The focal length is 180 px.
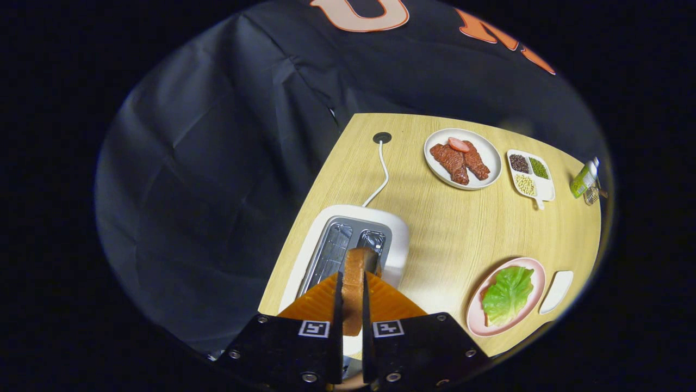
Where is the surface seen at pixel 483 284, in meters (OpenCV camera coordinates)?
(0.235, 0.168, 0.225)

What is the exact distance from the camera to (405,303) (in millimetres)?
90

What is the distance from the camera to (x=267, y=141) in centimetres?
68.4

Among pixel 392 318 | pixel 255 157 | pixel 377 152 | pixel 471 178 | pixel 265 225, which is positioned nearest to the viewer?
pixel 392 318

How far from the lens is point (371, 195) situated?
0.41m

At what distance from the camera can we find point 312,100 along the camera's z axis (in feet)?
2.23

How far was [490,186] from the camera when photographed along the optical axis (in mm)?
326

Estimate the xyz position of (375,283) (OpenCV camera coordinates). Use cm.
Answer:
(1.7, 6.9, 11.9)

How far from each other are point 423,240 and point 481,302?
0.20 meters

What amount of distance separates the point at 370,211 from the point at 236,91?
727 millimetres

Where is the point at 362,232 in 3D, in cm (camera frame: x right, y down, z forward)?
(1.1, 3.7, 19.4)

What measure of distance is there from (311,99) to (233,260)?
2.814 feet

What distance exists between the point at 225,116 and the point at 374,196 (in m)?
0.61

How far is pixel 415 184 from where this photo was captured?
1.295 feet

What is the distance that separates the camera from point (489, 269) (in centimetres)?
24.9

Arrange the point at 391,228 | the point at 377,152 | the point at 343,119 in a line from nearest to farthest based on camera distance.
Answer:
the point at 391,228 < the point at 377,152 < the point at 343,119

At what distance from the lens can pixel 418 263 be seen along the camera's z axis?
308 mm

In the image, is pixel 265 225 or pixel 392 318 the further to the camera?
pixel 265 225

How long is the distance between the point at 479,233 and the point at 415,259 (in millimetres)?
152

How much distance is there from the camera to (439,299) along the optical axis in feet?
0.85

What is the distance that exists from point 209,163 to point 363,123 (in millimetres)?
565

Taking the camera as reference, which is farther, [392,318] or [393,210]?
[393,210]

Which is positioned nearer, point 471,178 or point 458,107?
point 471,178
